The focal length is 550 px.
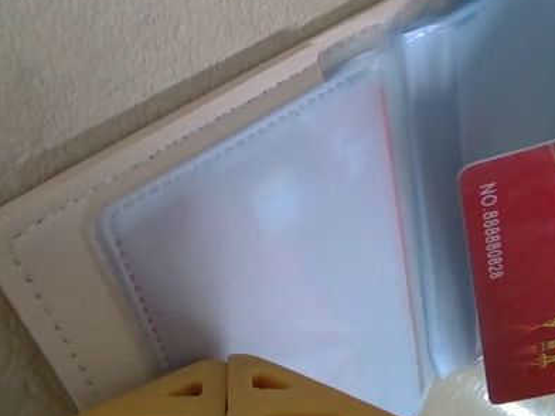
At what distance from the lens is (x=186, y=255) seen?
8.7 cm

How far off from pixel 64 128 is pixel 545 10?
0.113 m

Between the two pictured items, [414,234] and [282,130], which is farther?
[414,234]

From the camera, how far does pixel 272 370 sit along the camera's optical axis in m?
0.086

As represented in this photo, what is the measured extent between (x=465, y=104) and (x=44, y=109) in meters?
0.090

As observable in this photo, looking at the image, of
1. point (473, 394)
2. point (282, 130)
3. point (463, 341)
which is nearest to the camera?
point (282, 130)

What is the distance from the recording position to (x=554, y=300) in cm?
12.8

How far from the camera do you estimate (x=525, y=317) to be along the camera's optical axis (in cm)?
13.1

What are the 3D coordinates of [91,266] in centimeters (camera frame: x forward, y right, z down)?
(7.7, -2.7, 0.8)

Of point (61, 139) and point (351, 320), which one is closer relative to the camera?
point (61, 139)

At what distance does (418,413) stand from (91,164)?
13.5cm

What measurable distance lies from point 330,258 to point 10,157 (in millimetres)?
64

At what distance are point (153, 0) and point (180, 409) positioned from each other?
0.055 meters

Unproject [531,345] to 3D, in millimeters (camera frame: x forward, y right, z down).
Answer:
(137, 59, 32)

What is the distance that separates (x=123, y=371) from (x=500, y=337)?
89 millimetres

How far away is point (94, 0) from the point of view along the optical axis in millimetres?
67

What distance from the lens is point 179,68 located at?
0.078 meters

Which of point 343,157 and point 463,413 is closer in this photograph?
point 343,157

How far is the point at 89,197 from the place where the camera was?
2.90 inches

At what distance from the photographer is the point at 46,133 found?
69 millimetres

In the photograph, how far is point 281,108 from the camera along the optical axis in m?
0.091

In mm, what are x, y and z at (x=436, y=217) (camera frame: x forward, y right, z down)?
(132, 36, 2)

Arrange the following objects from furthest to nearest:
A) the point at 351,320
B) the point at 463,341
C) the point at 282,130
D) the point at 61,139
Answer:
the point at 463,341
the point at 351,320
the point at 282,130
the point at 61,139
